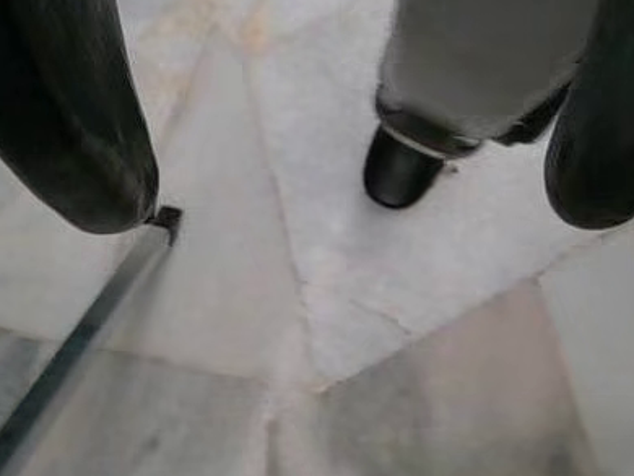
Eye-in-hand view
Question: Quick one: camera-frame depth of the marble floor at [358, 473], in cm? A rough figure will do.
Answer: 60 cm

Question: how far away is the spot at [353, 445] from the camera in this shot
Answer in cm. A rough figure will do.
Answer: 60 cm

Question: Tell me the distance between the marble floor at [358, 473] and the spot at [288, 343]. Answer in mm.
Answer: 138 mm

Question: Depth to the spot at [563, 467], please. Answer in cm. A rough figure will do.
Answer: 59 cm

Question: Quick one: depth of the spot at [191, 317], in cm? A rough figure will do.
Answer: 62 cm

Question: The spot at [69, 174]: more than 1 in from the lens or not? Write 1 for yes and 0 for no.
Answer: 1

